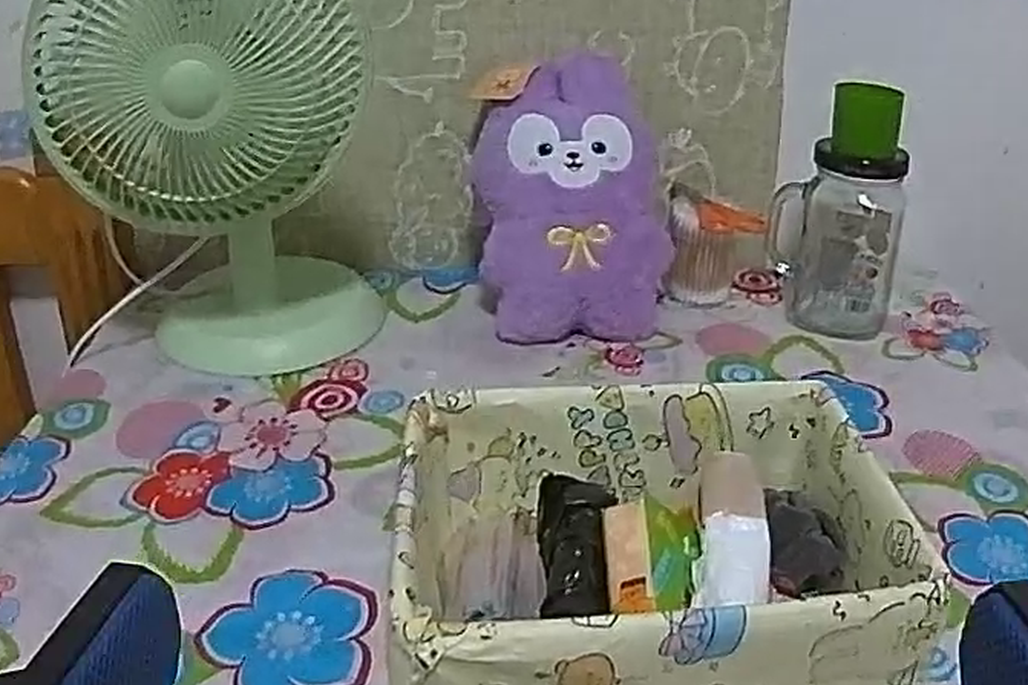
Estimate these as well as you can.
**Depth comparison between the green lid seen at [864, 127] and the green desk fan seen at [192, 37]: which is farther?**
The green lid is more distant.

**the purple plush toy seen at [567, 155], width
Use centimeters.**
12.9 cm or so.

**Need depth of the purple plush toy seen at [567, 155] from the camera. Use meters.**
Roughly 0.675 m from the viewpoint.

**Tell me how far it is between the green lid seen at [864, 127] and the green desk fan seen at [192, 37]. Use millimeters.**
Estimated: 451 mm.

